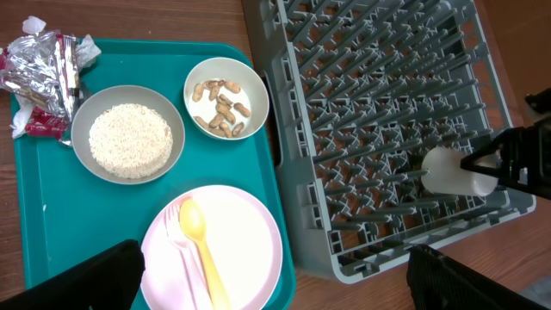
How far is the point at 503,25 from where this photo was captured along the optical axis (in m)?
0.800

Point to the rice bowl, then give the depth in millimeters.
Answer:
(127, 133), 356 millimeters

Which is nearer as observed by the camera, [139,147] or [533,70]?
[139,147]

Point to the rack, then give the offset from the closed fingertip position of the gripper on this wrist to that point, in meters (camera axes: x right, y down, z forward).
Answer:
(370, 86), offset (0.180, -0.165, 0.435)

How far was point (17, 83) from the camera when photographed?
279mm

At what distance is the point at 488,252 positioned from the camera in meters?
0.603

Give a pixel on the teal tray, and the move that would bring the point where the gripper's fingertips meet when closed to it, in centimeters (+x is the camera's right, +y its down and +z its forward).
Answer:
[34,232], offset (-26.4, 5.1, 20.8)

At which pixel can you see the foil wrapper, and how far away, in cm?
(43, 73), 29.4 cm

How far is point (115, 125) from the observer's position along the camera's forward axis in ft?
1.153

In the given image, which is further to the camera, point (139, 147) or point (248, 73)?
point (248, 73)

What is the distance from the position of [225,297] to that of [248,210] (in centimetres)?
11.7

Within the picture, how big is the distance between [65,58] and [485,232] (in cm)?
80.7

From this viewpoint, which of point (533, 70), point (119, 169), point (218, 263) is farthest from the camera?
point (533, 70)

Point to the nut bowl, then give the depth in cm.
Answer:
[225,97], 42.2 cm

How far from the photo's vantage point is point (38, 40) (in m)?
0.297

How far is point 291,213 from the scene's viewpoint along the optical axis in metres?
0.413

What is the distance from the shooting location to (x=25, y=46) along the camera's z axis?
0.292 m

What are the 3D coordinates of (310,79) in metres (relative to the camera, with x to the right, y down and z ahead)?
(0.059, -0.132, 0.486)

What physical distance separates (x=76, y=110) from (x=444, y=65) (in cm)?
69.5

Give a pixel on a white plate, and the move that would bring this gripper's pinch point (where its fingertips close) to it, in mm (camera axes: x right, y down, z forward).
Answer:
(241,232), offset (-48, 75, 298)

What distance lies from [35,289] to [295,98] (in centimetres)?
36.2

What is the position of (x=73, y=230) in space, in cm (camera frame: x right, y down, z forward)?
(-23.7, 8.7, 32.3)

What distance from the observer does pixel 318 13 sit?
52.1 centimetres
